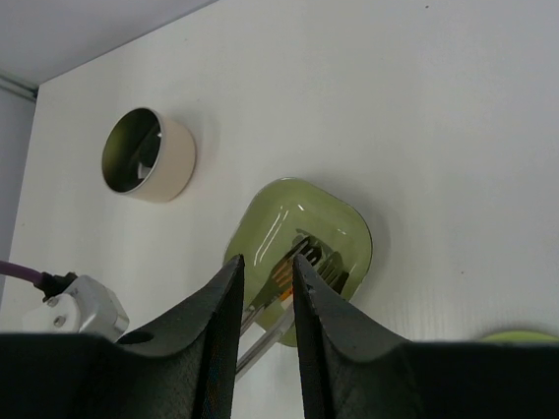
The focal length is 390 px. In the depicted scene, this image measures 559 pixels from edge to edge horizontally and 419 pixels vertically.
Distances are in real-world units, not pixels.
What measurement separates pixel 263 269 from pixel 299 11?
319 millimetres

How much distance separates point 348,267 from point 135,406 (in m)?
0.33

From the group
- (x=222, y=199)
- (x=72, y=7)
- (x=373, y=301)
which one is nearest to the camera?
(x=373, y=301)

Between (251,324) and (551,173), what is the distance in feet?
0.99

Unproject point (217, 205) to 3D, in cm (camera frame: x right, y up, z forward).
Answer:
(-7.7, 0.5, 47.5)

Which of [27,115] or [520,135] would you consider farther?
[27,115]

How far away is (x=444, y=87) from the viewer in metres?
0.36

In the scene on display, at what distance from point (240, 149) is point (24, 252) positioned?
0.49 meters

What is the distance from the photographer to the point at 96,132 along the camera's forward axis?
645mm

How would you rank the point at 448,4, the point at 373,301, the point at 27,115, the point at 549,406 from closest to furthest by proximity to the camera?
the point at 549,406 → the point at 373,301 → the point at 448,4 → the point at 27,115

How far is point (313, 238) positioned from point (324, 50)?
0.719ft

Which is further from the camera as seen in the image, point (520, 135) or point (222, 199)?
point (222, 199)

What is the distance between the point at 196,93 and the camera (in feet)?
1.77

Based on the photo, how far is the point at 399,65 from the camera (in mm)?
392

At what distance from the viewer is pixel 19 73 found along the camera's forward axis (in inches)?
30.56

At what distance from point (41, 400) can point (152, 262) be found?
19.93 inches

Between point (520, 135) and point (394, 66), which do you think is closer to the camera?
point (520, 135)

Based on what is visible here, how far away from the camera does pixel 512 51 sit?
340mm

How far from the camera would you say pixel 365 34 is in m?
0.42

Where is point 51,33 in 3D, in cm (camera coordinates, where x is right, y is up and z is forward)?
(-39.8, 30.7, 66.1)

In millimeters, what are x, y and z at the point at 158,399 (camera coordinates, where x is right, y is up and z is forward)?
(-16, -25, 51)

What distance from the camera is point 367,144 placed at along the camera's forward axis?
392 millimetres

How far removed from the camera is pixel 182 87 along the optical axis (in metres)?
0.56
